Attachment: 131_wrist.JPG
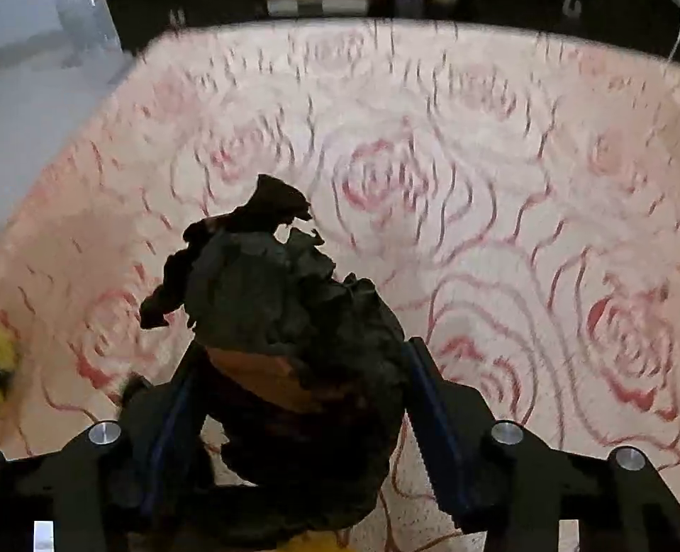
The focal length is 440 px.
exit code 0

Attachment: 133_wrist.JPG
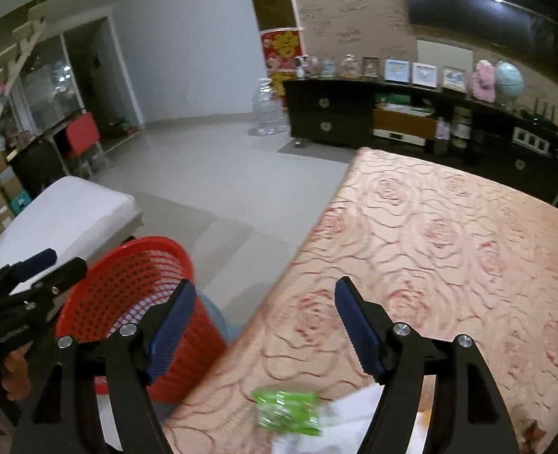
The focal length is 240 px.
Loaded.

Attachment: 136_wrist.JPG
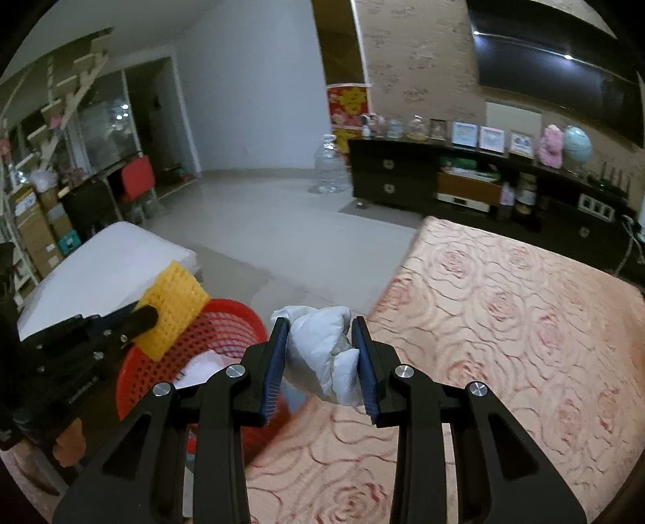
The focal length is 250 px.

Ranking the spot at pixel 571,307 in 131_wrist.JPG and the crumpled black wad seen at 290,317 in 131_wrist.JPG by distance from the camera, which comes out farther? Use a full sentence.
In terms of distance to the camera, between the spot at pixel 571,307 in 131_wrist.JPG and the crumpled black wad seen at 290,317 in 131_wrist.JPG the larger belongs to the spot at pixel 571,307 in 131_wrist.JPG.
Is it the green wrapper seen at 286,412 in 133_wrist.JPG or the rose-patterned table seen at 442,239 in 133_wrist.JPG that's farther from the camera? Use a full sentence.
Ranking the green wrapper seen at 286,412 in 133_wrist.JPG and the rose-patterned table seen at 442,239 in 133_wrist.JPG by depth, the farther comes out as the rose-patterned table.
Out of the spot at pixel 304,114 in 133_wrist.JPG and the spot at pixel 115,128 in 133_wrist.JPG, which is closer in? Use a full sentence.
Comparing the spot at pixel 304,114 in 133_wrist.JPG and the spot at pixel 115,128 in 133_wrist.JPG, the smaller distance from the camera belongs to the spot at pixel 304,114 in 133_wrist.JPG.
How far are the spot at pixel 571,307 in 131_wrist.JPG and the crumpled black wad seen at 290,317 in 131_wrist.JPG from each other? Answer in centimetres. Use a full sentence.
A string stretched from the spot at pixel 571,307 in 131_wrist.JPG to the crumpled black wad seen at 290,317 in 131_wrist.JPG would measure 16.2 cm.
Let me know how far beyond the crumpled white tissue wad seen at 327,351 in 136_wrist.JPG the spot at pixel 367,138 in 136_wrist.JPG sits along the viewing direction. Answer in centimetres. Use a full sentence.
How much farther the spot at pixel 367,138 in 136_wrist.JPG is than the crumpled white tissue wad seen at 327,351 in 136_wrist.JPG from the camera: 113.0 cm.
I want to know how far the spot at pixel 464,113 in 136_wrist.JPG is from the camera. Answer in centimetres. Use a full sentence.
The scene depth at the spot at pixel 464,113 in 136_wrist.JPG is 111.9 cm.
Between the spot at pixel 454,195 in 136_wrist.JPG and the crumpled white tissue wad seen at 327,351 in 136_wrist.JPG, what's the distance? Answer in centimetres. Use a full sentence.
As the crow flies, the spot at pixel 454,195 in 136_wrist.JPG to the crumpled white tissue wad seen at 327,351 in 136_wrist.JPG is 130.9 cm.
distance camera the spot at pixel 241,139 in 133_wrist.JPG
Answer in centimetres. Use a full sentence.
Seen from the camera, the spot at pixel 241,139 in 133_wrist.JPG lies at a depth of 172.6 cm.
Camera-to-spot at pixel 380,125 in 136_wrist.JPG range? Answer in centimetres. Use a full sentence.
The distance between the lens and the spot at pixel 380,125 in 136_wrist.JPG is 121.5 cm.
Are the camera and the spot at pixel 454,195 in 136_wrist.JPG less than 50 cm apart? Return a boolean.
false
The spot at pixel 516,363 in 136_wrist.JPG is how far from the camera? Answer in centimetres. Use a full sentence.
The camera is separated from the spot at pixel 516,363 in 136_wrist.JPG by 21.8 cm.
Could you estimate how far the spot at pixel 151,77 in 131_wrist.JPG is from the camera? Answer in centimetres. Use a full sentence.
The z-distance from the camera to the spot at pixel 151,77 in 131_wrist.JPG is 36.1 cm.
